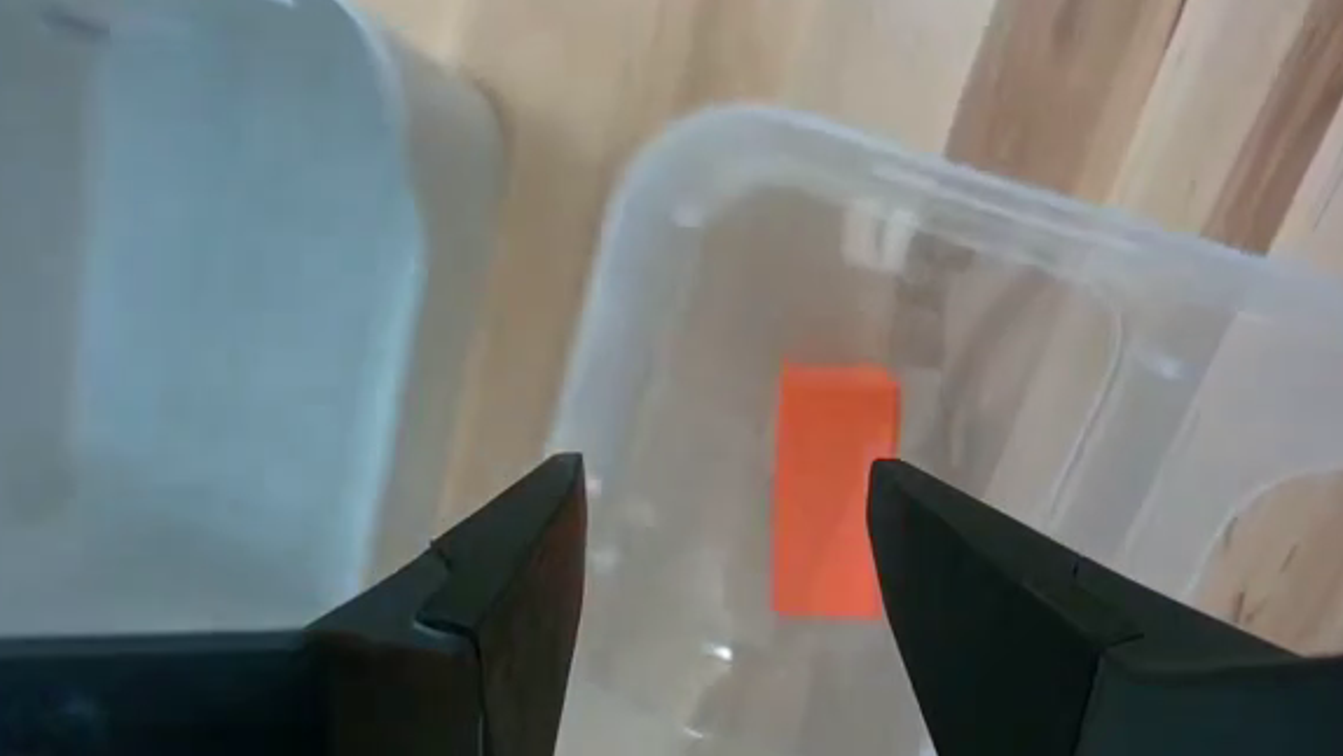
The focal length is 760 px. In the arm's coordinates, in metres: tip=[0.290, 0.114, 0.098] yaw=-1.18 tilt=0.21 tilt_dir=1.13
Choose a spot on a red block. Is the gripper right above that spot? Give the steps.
Red block: pixel (834, 492)
Spot straight below the gripper: (772, 355)
Gap right in the picture ≈ 0.017 m
Gap up in the picture ≈ -0.027 m
Picture right, in the arm's axes = (cos(yaw), sin(yaw)) = (cos(-1.18), sin(-1.18)) = (0.381, -0.925)
Picture up, in the arm's axes = (-sin(yaw), cos(yaw)) = (0.925, 0.381)
Move = gap right · picture right + gap up · picture up = 0.017 · (0.381, -0.925) + (-0.027) · (0.925, 0.381) = (-0.018, -0.026) m
New position = tip + move = (0.290, 0.114) + (-0.018, -0.026) = (0.272, 0.088) m
Length of the move = √((-0.018)² + (-0.026)²) = 0.032 m
Lined up (within 0.02 m)? 0.032 ≥ 0.02, so no
